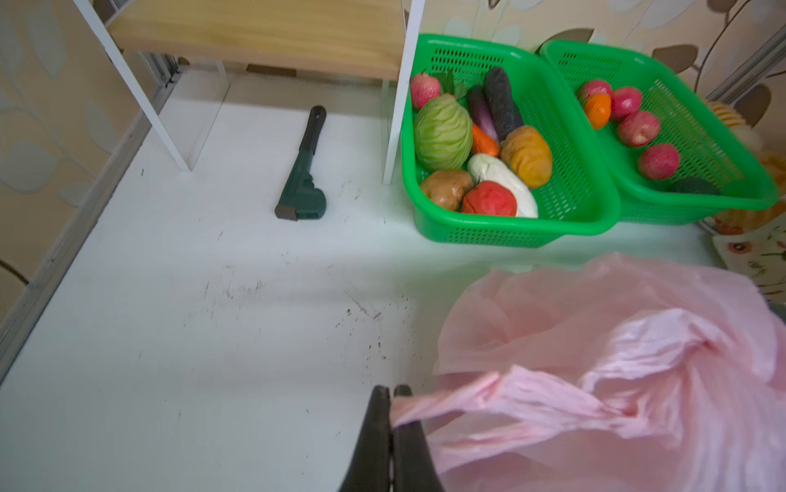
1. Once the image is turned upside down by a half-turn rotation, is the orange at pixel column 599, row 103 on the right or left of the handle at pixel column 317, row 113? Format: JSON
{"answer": "left"}
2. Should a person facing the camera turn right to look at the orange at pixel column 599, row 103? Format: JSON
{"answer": "no"}
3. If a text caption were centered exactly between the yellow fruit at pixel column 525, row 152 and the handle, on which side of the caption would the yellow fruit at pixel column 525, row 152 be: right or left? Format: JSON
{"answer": "right"}
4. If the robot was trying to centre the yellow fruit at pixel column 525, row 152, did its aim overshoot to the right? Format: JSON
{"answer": "no"}
